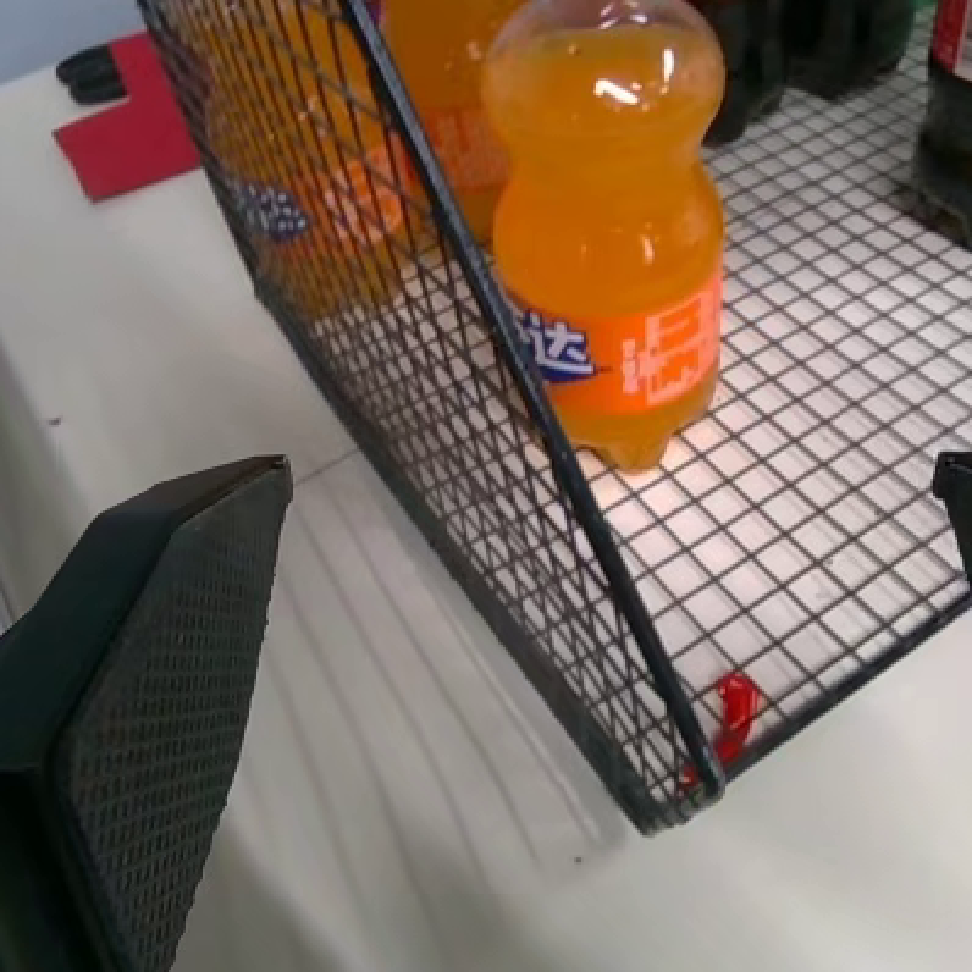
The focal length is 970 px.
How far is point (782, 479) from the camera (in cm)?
27.8
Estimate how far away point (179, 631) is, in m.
0.074
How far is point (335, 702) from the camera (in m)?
0.247
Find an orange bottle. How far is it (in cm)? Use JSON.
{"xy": [606, 69], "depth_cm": 20.4}
